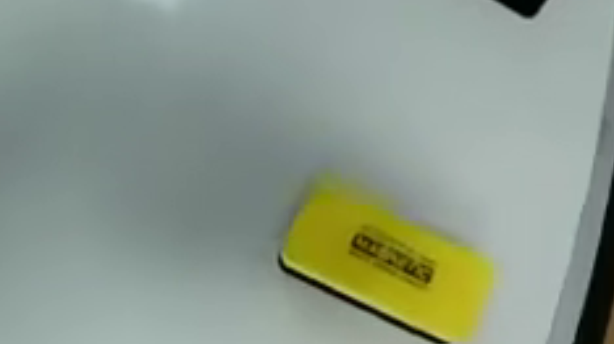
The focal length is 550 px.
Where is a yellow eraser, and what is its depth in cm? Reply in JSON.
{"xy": [350, 248], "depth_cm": 28.3}
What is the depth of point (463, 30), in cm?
38.1
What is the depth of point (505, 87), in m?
0.367
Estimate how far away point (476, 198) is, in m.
0.332
